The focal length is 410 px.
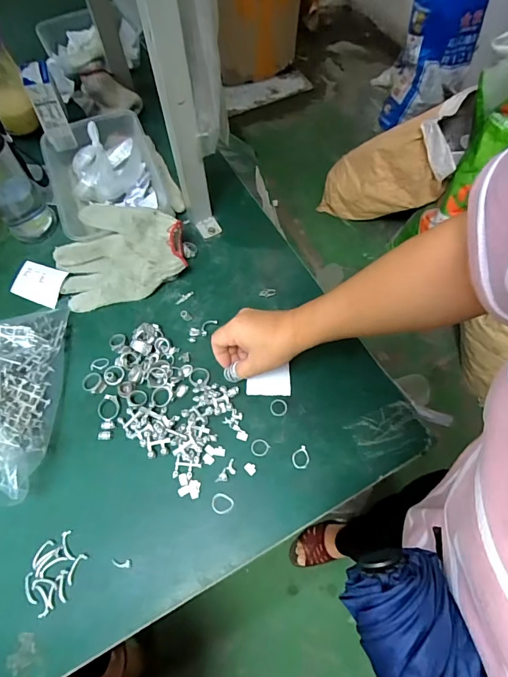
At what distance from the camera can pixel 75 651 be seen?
38.4 centimetres

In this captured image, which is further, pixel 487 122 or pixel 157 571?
pixel 487 122

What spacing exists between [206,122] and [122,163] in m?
0.23

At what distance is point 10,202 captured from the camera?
1.841ft

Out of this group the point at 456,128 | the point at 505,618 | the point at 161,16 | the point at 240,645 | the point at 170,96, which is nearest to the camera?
the point at 505,618

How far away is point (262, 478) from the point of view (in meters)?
0.45

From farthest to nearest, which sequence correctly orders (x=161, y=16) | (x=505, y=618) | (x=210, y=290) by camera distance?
(x=210, y=290), (x=161, y=16), (x=505, y=618)

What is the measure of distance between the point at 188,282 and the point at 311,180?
125.9 cm

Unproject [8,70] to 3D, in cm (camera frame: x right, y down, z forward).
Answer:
(-39.5, -43.0, 66.6)

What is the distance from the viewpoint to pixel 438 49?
4.338ft

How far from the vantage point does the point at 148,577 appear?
0.41m

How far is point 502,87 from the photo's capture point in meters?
0.99

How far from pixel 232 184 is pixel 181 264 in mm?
191

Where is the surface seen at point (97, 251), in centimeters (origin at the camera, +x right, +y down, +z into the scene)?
(-21.7, -12.0, 56.8)

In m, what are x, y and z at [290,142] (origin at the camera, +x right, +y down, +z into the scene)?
(0.148, -0.803, 1.689)

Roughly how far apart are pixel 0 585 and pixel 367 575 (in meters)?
0.40

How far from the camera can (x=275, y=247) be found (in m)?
0.59

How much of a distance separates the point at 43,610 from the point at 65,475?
0.13m

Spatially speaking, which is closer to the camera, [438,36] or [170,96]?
[170,96]

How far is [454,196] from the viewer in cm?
110.2

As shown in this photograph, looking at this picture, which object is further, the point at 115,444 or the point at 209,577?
the point at 115,444

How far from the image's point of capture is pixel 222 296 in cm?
56.0

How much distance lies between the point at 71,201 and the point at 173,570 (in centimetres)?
51.0
